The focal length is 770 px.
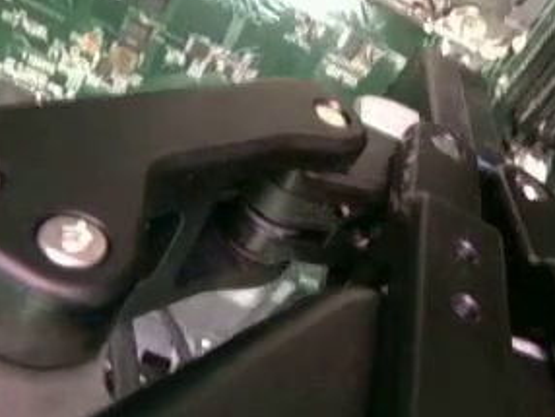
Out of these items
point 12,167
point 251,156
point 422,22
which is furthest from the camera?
point 422,22

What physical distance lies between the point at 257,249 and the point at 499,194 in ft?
0.131

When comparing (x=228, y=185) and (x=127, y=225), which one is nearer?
(x=127, y=225)

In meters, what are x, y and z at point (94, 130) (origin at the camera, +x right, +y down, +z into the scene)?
(-0.020, -0.009, 0.087)

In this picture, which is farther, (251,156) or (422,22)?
(422,22)

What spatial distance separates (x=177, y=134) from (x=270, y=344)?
0.029 m

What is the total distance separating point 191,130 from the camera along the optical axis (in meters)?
0.095

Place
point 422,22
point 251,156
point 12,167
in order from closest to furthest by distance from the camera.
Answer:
point 12,167 < point 251,156 < point 422,22

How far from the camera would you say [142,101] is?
9.6 centimetres

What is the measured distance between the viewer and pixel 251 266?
0.110m

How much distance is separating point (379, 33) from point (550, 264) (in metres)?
0.112

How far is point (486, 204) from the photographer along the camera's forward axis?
121 millimetres

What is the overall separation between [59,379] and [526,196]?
3.02 inches

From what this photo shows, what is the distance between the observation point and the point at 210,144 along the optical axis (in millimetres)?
94

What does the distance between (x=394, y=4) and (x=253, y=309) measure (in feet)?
0.457

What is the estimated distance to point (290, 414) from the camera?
70 millimetres

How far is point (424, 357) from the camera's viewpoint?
0.072 metres

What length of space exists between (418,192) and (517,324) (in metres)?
0.023

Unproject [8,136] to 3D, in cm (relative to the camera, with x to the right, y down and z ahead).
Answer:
(-2.6, -0.7, 8.0)

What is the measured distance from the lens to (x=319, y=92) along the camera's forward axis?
115 millimetres

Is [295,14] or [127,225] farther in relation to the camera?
[295,14]

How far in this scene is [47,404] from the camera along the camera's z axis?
0.070m

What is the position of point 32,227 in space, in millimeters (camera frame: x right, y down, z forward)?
(-21, 2, 72)
